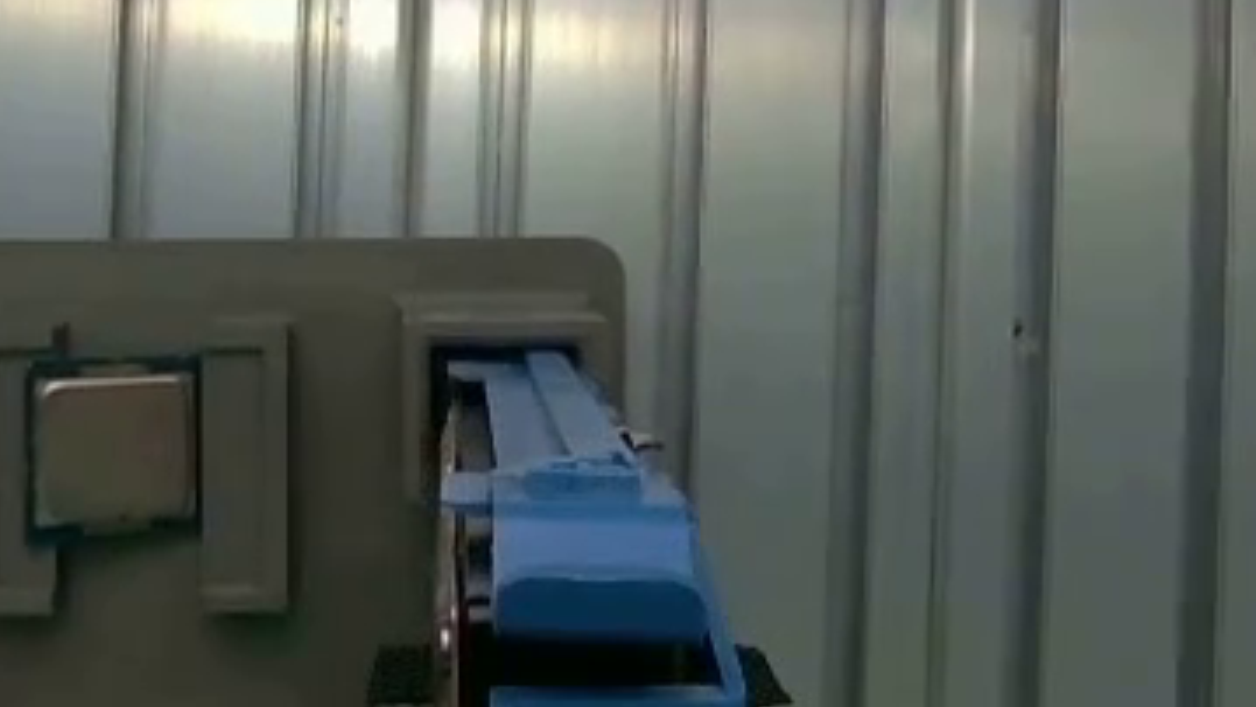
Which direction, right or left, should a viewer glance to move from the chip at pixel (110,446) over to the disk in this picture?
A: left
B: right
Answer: B
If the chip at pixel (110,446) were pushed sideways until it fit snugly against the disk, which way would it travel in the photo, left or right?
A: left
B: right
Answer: B
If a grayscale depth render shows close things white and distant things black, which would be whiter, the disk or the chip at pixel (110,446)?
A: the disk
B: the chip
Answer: A
